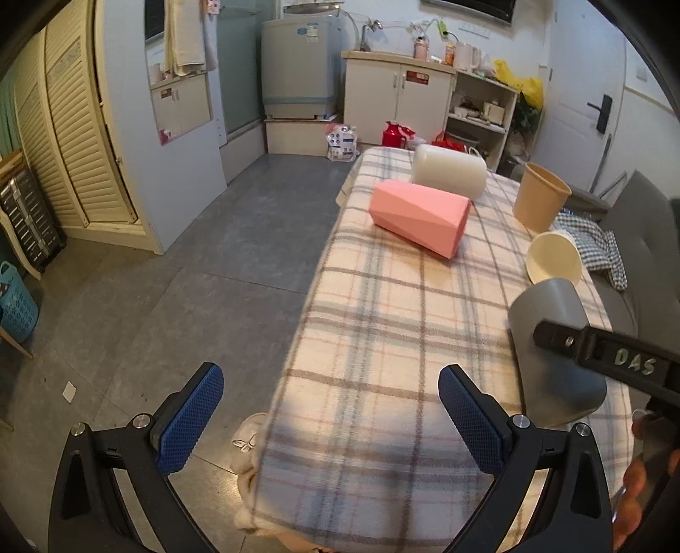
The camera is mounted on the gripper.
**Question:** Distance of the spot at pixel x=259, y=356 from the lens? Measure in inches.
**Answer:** The spot at pixel x=259, y=356 sits about 28.4 inches away.

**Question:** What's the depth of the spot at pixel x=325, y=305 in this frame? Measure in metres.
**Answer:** 0.210 metres or so.

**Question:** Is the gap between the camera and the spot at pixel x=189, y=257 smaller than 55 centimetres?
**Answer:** no

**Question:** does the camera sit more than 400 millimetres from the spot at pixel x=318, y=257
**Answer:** yes

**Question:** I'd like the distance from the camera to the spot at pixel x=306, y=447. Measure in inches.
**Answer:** 5.5 inches.

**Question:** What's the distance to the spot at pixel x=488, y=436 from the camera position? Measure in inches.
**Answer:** About 2.4 inches from the camera.

